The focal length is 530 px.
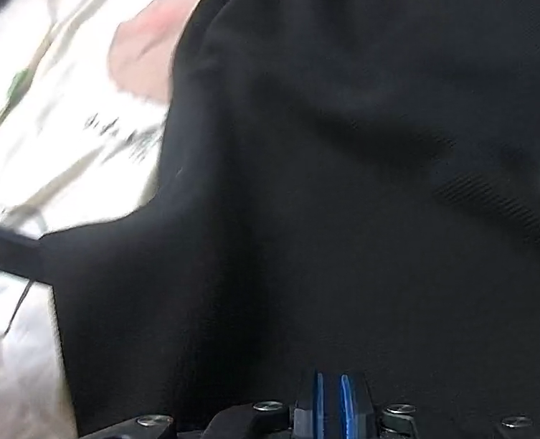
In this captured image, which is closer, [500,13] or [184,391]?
[184,391]

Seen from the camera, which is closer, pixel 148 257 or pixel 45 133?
pixel 148 257

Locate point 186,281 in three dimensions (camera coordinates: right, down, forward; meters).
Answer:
(-0.040, 0.029, 0.250)

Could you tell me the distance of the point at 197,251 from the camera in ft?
0.853

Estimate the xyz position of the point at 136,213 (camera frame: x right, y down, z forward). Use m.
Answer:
(-0.071, -0.004, 0.278)

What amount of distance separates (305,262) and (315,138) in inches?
3.01

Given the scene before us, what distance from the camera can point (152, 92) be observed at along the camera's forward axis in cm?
39.6

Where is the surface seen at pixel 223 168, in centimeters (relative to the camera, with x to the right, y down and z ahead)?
(-2.6, -2.8, 29.5)

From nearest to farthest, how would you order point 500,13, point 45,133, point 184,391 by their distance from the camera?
point 184,391, point 500,13, point 45,133

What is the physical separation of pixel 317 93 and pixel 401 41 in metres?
0.063

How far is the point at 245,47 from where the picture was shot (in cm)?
33.4

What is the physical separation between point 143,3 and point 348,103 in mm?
306

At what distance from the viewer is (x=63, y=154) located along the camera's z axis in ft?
1.288

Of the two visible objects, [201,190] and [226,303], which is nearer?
[226,303]

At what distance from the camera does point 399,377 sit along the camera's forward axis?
0.206 m

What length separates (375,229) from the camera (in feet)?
0.822

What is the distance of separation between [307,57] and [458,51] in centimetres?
9.0

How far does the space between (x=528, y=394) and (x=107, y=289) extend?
194 millimetres

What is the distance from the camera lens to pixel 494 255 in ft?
0.722

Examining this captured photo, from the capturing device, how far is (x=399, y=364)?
0.686 ft

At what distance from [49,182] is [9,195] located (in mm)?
47

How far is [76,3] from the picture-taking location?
534 millimetres

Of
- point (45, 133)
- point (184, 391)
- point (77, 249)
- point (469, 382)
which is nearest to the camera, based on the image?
point (469, 382)
